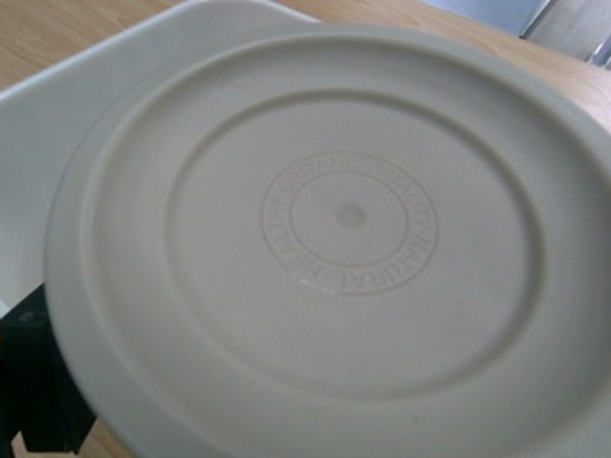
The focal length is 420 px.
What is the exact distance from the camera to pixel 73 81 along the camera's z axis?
13.7cm

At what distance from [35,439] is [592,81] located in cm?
39.0

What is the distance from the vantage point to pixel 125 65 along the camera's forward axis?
0.152m

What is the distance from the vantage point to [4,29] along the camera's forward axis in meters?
0.311

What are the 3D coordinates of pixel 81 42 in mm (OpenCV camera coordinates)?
(-171, -142, 306)

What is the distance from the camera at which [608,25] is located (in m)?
1.662

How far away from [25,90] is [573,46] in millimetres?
1890

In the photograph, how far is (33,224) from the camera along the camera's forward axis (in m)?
0.146

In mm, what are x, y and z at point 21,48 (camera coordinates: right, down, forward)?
(-212, -135, 297)

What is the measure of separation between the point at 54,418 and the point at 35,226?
0.108 m

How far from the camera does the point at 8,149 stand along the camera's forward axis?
126 mm

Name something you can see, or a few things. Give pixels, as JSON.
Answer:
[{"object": "round cream plate", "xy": [348, 237]}]

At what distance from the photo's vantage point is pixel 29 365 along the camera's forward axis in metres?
0.060

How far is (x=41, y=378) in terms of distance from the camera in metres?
0.061
